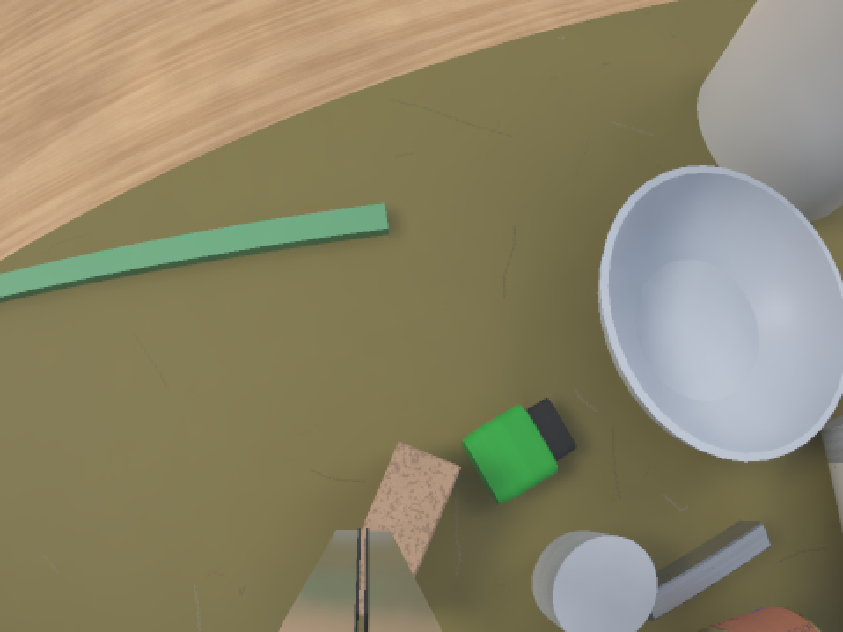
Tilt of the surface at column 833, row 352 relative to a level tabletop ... 73 deg
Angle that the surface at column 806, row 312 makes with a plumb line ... 33 deg
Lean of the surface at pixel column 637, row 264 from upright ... 50 deg
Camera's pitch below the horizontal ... 73 deg
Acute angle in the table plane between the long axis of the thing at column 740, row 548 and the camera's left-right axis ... 24 deg
